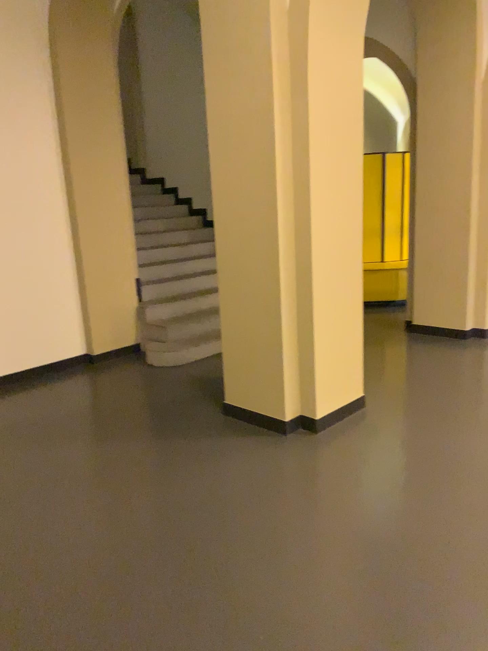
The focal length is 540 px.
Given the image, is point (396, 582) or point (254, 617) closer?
point (254, 617)

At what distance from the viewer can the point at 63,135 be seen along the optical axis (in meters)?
4.75

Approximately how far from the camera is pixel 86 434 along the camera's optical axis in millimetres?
3459

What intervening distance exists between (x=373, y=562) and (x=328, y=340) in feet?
4.89

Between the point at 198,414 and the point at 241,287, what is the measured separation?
98cm

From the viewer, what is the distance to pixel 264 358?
3328 mm

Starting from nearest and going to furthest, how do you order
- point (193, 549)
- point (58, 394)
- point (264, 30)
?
point (193, 549), point (264, 30), point (58, 394)

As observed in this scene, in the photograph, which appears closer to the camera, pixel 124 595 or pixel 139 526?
pixel 124 595

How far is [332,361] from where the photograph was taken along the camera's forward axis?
342 cm

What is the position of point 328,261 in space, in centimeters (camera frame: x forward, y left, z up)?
(328, -51, 34)

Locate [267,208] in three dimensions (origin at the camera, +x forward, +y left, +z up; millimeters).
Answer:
(3115, -138, 632)

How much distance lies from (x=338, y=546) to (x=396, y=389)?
6.46ft

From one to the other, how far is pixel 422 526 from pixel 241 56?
2.56 m

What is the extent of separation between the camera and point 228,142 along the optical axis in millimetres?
3178

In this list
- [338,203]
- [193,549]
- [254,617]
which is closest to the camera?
[254,617]

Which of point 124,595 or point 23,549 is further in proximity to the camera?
point 23,549

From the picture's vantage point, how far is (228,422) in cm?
355

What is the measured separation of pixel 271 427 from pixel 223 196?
1466 millimetres

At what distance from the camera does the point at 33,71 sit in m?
4.50

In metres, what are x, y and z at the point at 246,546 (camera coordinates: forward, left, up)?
(2.25, -0.02, -0.95)

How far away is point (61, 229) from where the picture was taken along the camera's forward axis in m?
4.83

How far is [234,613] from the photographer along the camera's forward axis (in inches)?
74.7

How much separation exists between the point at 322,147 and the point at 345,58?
0.53 meters
